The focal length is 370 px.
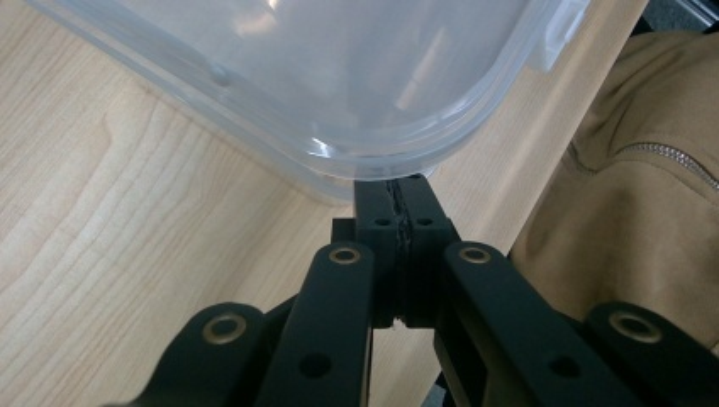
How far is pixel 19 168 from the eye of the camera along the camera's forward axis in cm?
21.0

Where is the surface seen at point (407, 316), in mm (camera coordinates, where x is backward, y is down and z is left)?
(-90, 28, -12)

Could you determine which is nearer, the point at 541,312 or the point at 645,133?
the point at 541,312

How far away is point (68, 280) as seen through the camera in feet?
0.686

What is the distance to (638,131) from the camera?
0.819ft

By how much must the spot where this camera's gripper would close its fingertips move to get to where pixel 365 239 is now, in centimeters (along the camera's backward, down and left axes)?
(2.6, 0.1, 0.8)

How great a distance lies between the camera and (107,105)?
8.63 inches

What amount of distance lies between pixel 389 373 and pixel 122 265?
0.566 ft

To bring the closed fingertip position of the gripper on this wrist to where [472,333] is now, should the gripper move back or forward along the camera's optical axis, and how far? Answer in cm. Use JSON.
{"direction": "back", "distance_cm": 5.0}

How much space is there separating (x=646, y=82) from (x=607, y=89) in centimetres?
2.6

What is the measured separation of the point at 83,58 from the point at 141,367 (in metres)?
0.186

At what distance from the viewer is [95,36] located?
0.221 m

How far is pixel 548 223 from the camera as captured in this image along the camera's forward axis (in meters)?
0.261

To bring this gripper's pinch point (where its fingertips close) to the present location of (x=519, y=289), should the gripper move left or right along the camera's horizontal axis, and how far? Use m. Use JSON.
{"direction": "right", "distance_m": 0.019}

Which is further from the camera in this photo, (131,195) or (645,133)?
(645,133)

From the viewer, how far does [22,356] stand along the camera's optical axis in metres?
0.203

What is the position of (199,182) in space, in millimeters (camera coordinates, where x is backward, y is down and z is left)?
(-223, -13, 98)

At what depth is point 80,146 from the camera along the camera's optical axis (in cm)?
21.5

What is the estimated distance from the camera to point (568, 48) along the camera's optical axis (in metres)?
0.264

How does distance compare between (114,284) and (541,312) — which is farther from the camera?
(114,284)

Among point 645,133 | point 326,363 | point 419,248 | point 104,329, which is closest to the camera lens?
point 326,363

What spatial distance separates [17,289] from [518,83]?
33.5cm

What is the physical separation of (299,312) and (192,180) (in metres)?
0.188

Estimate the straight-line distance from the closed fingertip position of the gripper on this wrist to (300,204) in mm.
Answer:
126

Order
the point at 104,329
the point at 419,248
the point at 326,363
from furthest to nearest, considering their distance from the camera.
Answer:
the point at 104,329
the point at 419,248
the point at 326,363

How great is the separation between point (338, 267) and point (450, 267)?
22 mm

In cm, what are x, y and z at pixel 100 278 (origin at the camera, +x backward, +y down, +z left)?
(-21.2, 4.4, 15.0)
